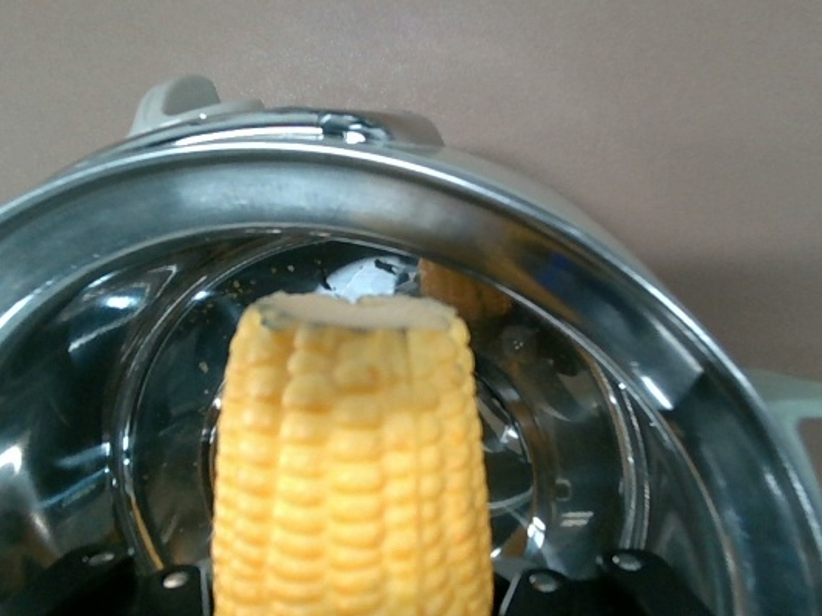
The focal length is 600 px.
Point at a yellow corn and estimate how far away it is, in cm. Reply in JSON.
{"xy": [343, 494], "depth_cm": 9.8}
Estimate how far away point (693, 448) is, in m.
0.129
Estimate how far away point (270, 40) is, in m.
0.240
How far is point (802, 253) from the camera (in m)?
0.229
